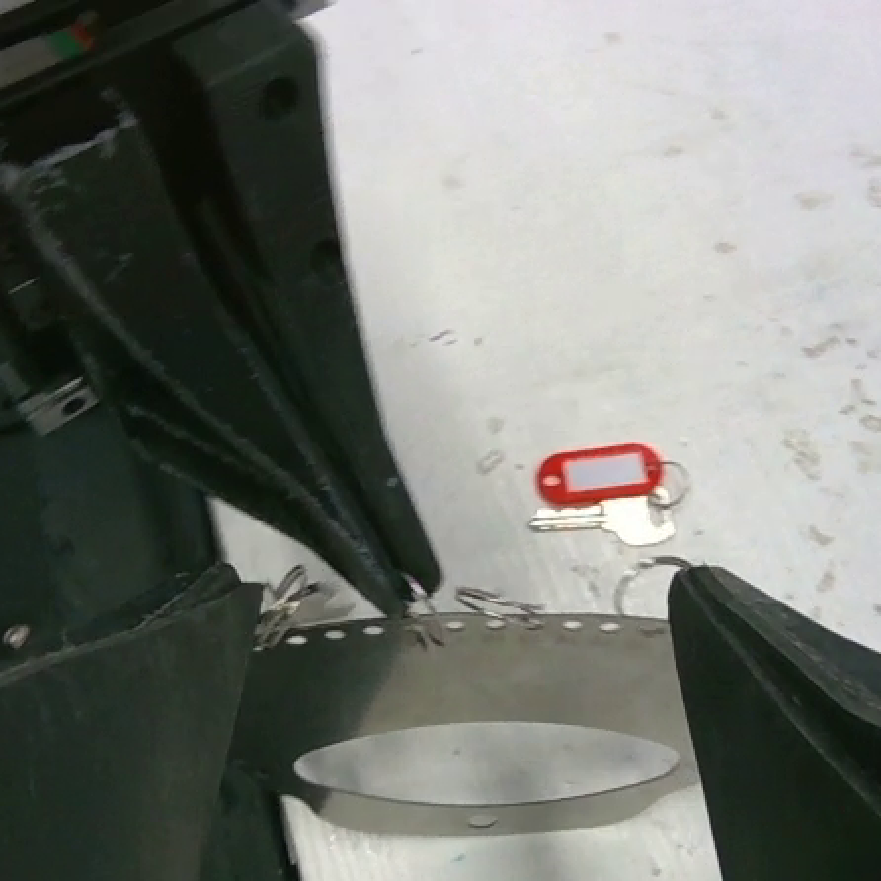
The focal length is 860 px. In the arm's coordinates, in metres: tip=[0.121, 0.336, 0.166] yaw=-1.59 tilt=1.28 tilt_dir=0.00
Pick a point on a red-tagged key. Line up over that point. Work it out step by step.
Red-tagged key: pixel (589, 475)
Going straight down, the gripper lands at: (477, 658)
Offset right in the picture ≈ 0.039 m
Offset up in the picture ≈ 0.091 m
Picture right, in the arm's axes = (cos(yaw), sin(yaw)) = (cos(-1.59), sin(-1.59)) = (-0.019, -1.000)
Picture up, in the arm's axes = (-sin(yaw), cos(yaw)) = (1.000, -0.019)
Move = offset right * picture right + offset up * picture up = 0.039 * (-0.019, -1.000) + 0.091 * (1.000, -0.019) = (0.090, -0.041) m
Target = tip + move = (0.121, 0.336) + (0.090, -0.041) = (0.211, 0.295) m
Distance to move = sqrt(0.090^2 + (-0.041)^2) = 0.099 m
Lined up before the move (within 0.02 m)? 0.099 >= 0.02, so no
